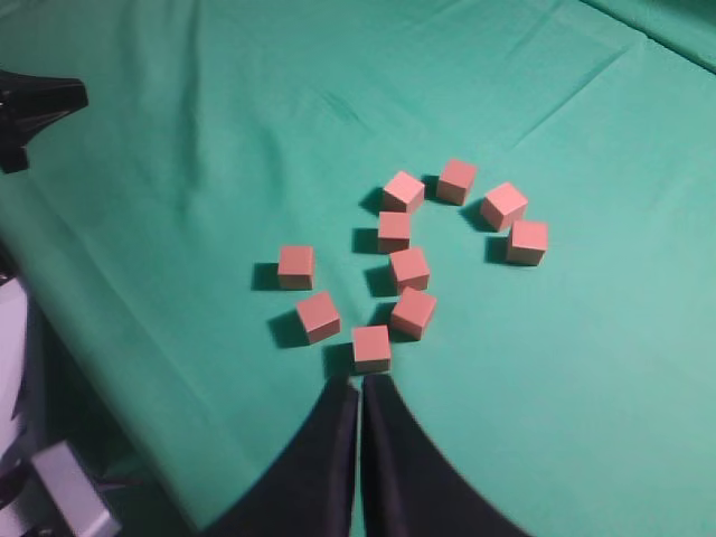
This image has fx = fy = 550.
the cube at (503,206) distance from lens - 21 in
